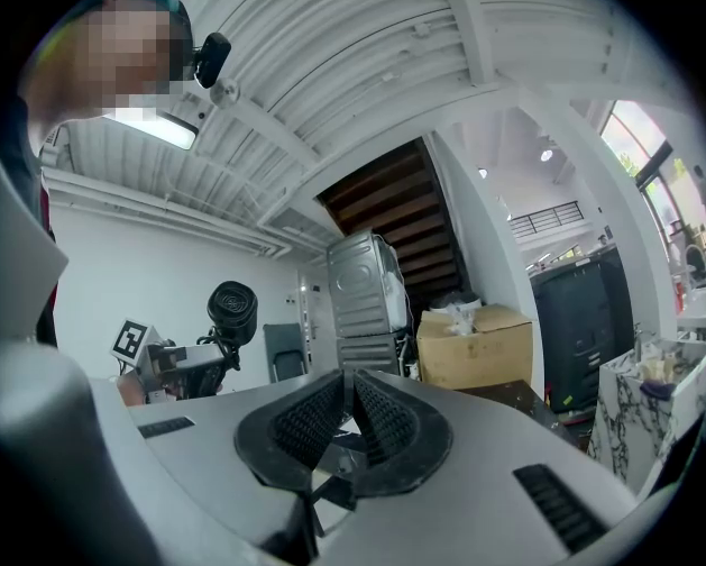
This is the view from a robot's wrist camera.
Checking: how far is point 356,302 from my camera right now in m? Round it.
I'd estimate 1.3 m.
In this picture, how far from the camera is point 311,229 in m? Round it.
Looks like 2.6 m.
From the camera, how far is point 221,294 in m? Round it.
0.2 m or so.
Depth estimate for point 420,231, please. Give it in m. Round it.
2.0 m, roughly.
